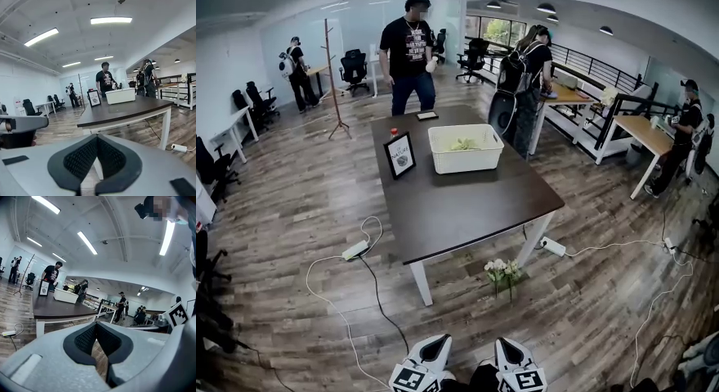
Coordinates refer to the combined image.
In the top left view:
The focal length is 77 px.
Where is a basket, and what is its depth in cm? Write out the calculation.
Location: (120, 95)
Endpoints: (106, 98), (135, 93)
Span in the image = sqrt((135 - 106)**2 + (98 - 93)**2) = 29 px
Physical span ~ 34.0 cm
Distance = focal length * physical span / span in the image = 77 * 34.0 / 29 = 90.3 cm
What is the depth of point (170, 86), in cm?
173.0
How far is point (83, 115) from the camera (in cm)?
68.1
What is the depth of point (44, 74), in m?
4.397
